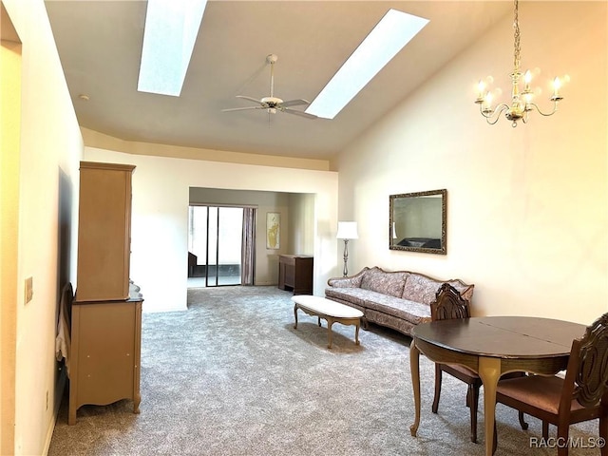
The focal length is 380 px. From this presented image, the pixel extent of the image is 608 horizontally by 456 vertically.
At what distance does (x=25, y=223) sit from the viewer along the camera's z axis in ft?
5.52

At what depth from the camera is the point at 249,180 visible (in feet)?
23.6

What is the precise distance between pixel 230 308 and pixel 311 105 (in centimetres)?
370

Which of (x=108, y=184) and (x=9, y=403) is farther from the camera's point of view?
(x=108, y=184)

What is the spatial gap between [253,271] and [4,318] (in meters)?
8.07

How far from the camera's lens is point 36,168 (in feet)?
6.40

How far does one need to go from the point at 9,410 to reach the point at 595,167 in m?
4.52

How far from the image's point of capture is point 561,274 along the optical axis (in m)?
3.77

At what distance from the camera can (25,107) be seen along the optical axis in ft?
5.41

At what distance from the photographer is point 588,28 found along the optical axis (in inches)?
142

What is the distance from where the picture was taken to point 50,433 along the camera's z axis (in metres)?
2.49

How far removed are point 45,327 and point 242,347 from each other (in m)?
2.47

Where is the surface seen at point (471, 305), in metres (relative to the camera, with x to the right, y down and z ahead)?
(2.12, 0.98, 4.84)

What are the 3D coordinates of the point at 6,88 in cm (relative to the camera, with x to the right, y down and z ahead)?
(-117, -55, 150)

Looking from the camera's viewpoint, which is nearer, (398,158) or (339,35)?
(339,35)

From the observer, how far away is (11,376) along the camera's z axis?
1.51m

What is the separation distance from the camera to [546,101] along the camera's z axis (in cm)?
395

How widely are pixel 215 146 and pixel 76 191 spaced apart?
3.35 meters

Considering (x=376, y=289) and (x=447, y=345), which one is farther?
(x=376, y=289)

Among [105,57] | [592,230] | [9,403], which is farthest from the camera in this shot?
[105,57]

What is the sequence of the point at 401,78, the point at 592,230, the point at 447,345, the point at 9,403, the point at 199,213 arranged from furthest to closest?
the point at 199,213, the point at 401,78, the point at 592,230, the point at 447,345, the point at 9,403

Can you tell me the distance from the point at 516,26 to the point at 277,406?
4177mm

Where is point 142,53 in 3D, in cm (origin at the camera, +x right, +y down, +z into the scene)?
(-186, -200, 438)
